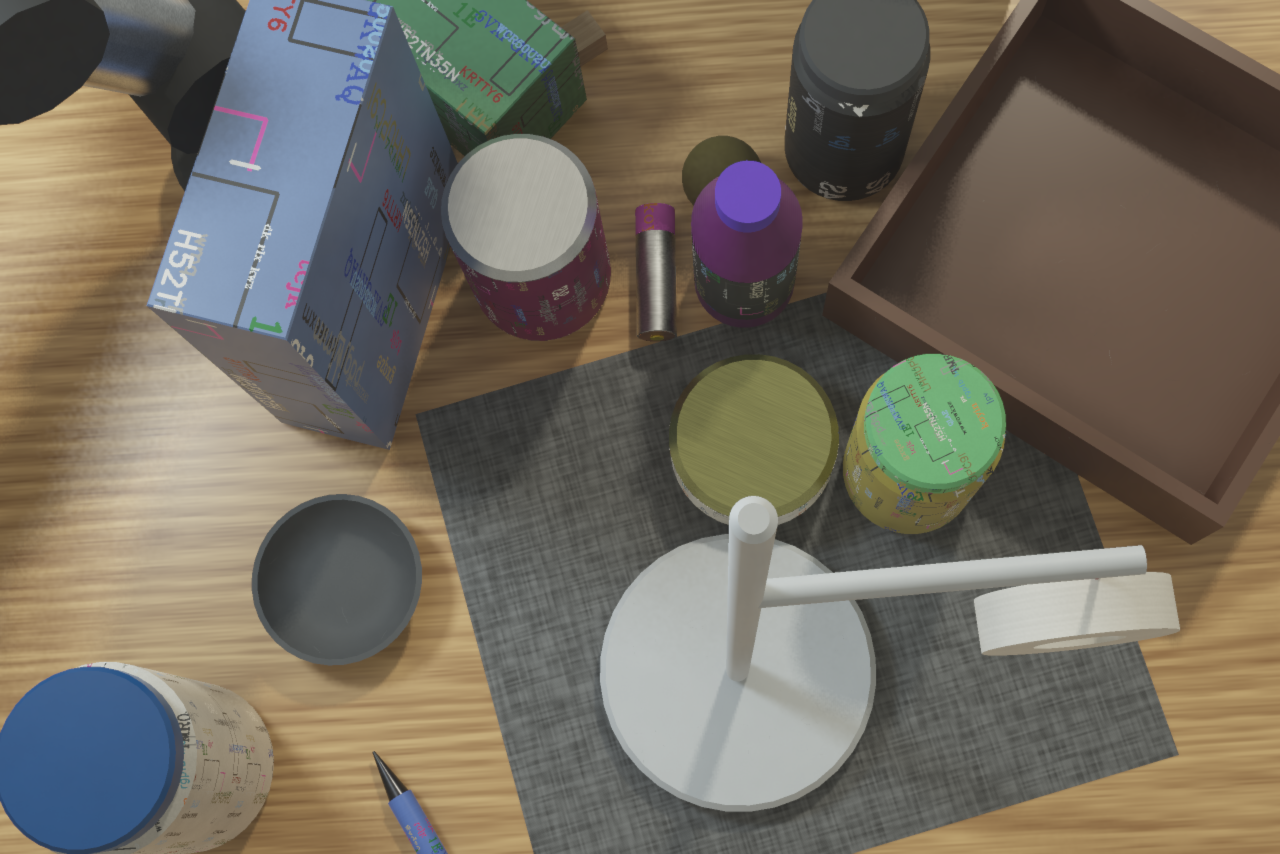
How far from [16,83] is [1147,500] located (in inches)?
21.59

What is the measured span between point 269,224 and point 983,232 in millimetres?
389

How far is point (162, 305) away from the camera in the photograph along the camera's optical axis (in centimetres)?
67.0

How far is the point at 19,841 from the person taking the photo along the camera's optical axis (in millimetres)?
836

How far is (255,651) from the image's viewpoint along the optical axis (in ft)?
2.793

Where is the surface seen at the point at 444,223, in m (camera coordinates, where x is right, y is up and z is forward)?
(-0.092, 0.096, 0.784)

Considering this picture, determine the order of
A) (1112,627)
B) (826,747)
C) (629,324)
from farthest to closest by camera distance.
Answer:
(629,324)
(826,747)
(1112,627)

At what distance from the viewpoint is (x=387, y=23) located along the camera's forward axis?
2.277 feet

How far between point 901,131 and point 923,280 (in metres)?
0.093

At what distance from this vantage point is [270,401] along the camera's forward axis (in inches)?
32.27

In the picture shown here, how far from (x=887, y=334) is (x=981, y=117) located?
0.474 ft

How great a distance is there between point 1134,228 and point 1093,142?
0.171ft

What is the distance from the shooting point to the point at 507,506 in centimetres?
86.1

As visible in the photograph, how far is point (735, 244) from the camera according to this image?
77.5 cm

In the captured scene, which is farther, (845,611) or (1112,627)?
(845,611)

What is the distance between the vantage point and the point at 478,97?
2.726 ft

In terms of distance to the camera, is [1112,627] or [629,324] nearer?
[1112,627]

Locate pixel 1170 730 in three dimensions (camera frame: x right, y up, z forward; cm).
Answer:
(26.2, -15.0, 82.0)

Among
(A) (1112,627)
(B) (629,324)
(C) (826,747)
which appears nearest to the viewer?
(A) (1112,627)

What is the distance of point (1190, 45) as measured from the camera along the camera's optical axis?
84.4cm

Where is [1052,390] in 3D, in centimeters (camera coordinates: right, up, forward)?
(21.3, 1.9, 85.8)

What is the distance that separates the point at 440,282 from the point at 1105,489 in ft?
1.191

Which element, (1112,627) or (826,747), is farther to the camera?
(826,747)
